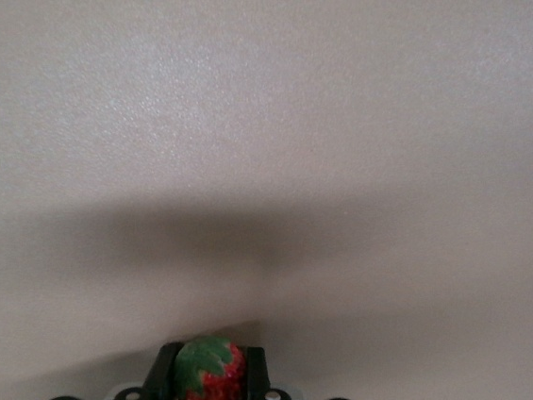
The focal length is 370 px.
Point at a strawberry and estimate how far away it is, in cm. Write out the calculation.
Location: (208, 363)
Edge pixels: (174, 380), (245, 380)
Span in pixels = 245 − 174 = 71 px
Actual span ≈ 2.6 cm
Depth = focal length × actual span / span in pixels = 370 × 2.6 / 71 = 13.5 cm
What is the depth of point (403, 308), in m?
0.158
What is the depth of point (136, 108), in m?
0.135
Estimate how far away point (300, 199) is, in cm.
14.6
